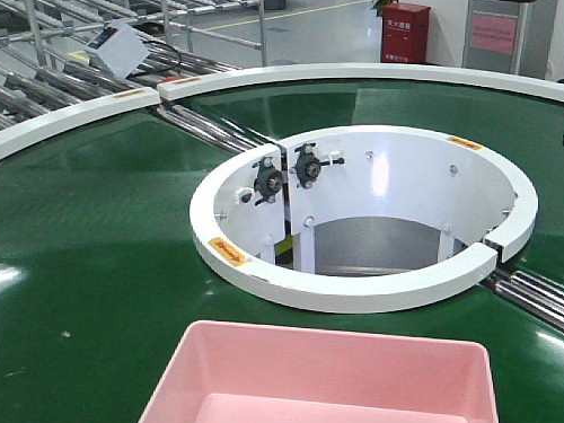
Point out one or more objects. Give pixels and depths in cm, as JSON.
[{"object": "green circular conveyor belt", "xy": [96, 274], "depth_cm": 86.9}, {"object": "white control box", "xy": [119, 50], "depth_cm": 190.6}, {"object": "black grey water dispenser", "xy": [510, 27], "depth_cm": 331.2}, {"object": "white outer conveyor guard", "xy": [0, 142], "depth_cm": 121.8}]
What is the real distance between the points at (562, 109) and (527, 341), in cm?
100.6
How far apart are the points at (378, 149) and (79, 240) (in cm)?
65.6
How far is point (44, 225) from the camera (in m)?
0.991
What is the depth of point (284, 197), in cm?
124.8
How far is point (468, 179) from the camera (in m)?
1.200
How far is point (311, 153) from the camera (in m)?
1.242
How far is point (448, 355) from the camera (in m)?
0.594
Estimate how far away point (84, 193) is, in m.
1.106
